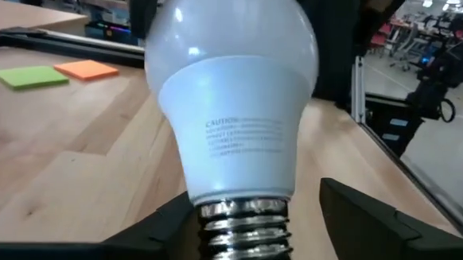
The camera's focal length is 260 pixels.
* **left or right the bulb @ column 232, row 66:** left
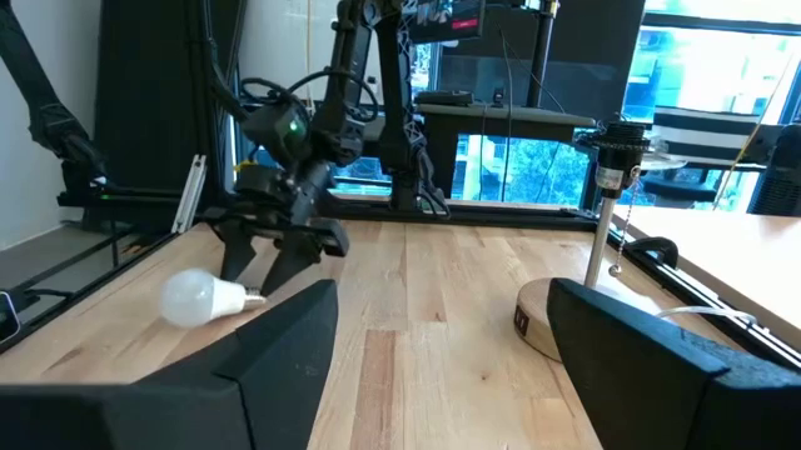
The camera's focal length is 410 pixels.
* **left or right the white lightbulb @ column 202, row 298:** left
